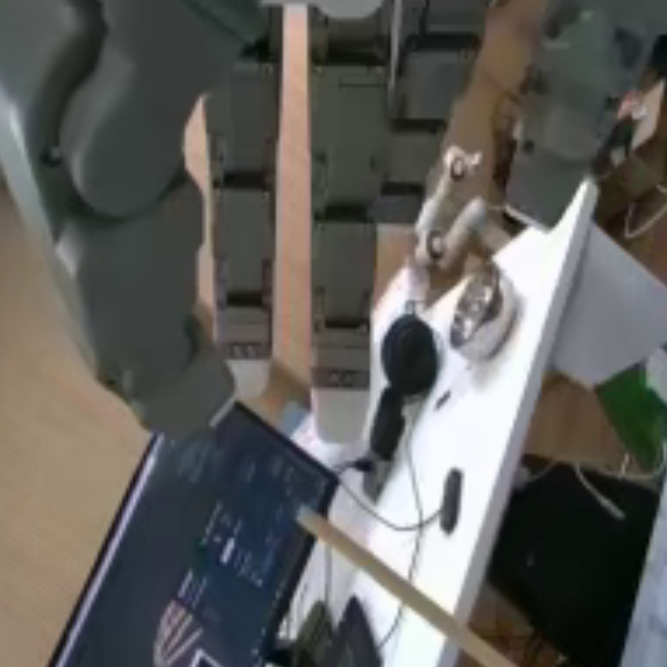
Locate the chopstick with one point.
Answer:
[448, 623]

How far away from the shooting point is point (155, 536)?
81.6 centimetres

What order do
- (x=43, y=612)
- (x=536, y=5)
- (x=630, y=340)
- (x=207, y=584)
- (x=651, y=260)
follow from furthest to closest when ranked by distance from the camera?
(x=536, y=5)
(x=43, y=612)
(x=651, y=260)
(x=207, y=584)
(x=630, y=340)

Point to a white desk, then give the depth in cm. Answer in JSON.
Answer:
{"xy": [494, 406], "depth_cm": 61.1}

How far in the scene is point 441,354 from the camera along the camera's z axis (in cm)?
87.4

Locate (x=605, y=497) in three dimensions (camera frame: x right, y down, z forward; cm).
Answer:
(40.4, 18.4, 71.2)

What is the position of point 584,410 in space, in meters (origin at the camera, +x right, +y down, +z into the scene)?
(0.871, 0.201, 1.666)

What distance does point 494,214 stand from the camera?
109.51 inches

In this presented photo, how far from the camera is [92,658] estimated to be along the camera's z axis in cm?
78.5

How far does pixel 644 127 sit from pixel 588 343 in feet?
4.797

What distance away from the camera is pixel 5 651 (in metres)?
2.165

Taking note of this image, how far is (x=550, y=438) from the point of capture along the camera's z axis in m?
1.778

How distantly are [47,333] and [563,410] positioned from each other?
95.10 inches

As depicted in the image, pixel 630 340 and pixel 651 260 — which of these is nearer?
pixel 630 340

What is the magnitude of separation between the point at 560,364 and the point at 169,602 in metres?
0.678

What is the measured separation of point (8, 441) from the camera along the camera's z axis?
230.2 centimetres

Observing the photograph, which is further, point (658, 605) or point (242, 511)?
point (242, 511)

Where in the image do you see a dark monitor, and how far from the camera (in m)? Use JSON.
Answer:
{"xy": [190, 563], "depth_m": 0.810}

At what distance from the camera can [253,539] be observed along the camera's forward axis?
0.817 m

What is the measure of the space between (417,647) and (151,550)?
1.617 feet
